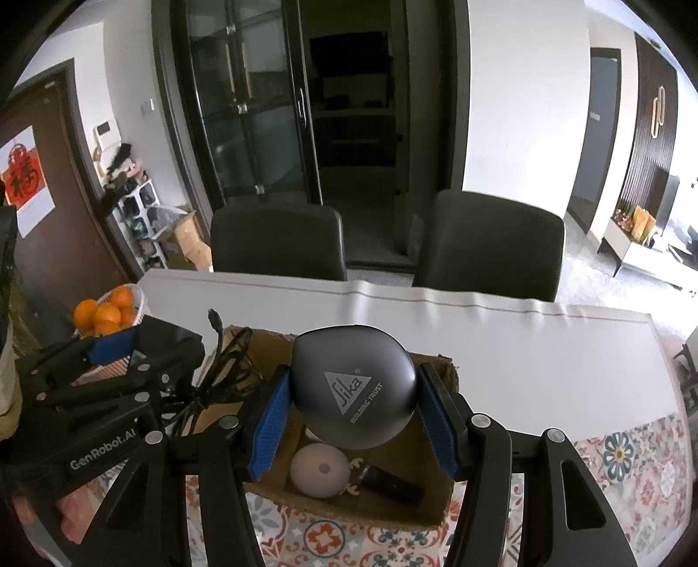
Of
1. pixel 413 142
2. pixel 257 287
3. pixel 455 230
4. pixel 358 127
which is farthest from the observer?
pixel 358 127

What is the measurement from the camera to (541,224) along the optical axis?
52.8cm

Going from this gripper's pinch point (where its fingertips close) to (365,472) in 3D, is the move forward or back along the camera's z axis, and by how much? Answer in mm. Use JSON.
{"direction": "forward", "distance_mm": 131}

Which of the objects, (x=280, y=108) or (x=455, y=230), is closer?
(x=455, y=230)

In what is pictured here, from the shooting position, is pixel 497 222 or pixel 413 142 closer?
pixel 497 222

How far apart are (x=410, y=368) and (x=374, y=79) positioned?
3111 mm

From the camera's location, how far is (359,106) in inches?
93.65

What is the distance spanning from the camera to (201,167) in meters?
1.335

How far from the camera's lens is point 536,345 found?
1.281ft

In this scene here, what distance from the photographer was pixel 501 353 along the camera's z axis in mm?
390

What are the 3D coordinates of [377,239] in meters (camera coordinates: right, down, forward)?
(0.174, -0.431, 1.873)

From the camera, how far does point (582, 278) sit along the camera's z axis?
5.069 ft

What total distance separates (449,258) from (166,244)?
1752 millimetres

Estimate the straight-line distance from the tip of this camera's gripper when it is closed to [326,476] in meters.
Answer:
0.206

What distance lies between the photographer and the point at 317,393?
0.102m

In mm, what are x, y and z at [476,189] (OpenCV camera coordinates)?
(580, -521, 1093)

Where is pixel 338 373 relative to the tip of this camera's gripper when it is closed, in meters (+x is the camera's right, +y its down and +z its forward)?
(-0.007, -0.008, -0.027)

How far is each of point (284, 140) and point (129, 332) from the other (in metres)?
1.377

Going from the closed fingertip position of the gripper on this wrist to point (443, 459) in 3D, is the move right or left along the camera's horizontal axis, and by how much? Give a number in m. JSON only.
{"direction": "right", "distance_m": 0.028}

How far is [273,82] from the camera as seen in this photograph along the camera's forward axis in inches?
37.61

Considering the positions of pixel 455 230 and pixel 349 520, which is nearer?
pixel 349 520

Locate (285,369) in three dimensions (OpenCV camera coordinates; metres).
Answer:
(-0.029, 0.030, 0.111)

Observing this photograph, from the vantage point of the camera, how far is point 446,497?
14.8cm

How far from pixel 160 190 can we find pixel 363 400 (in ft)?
6.519

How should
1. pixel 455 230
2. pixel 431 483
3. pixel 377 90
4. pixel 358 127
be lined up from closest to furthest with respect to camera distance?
1. pixel 431 483
2. pixel 455 230
3. pixel 377 90
4. pixel 358 127

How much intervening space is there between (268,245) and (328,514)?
1.793 ft

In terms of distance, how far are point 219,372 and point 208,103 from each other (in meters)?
1.631
